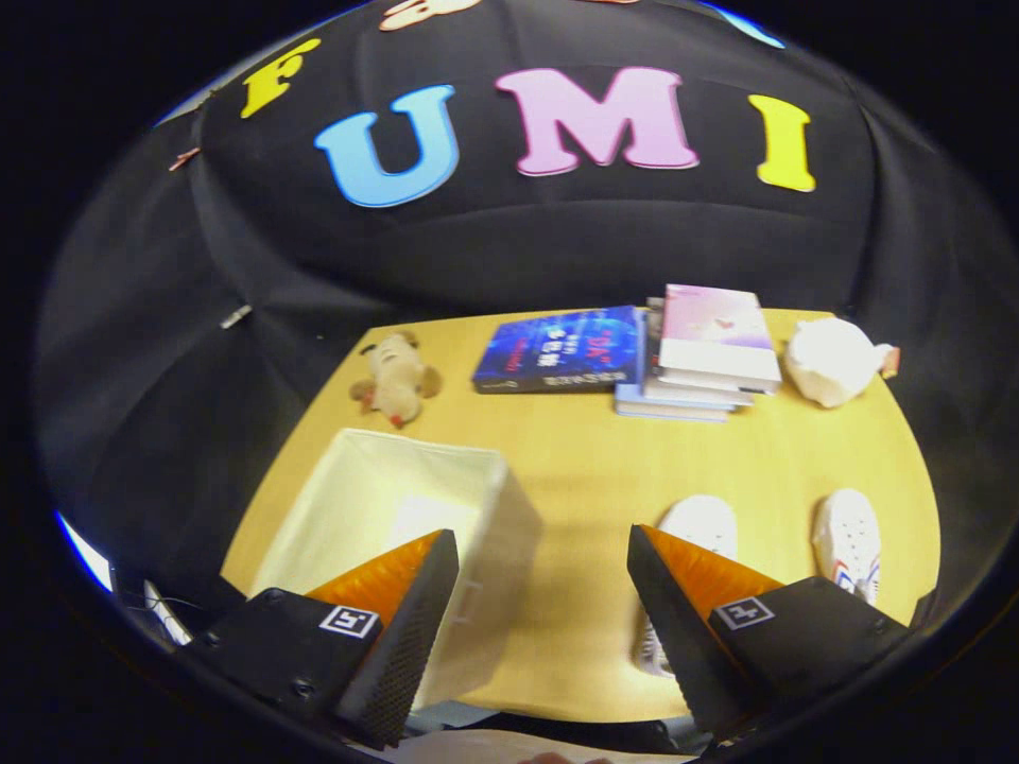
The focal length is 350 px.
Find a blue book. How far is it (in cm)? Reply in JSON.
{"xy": [556, 350], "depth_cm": 54.5}
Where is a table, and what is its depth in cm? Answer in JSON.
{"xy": [587, 467], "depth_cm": 44.2}
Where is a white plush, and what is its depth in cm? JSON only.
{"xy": [832, 361], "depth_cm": 36.8}
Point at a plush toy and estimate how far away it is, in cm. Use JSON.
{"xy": [396, 381], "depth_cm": 57.7}
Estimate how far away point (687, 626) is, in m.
0.071
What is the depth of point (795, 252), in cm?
59.3
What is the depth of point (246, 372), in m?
0.797
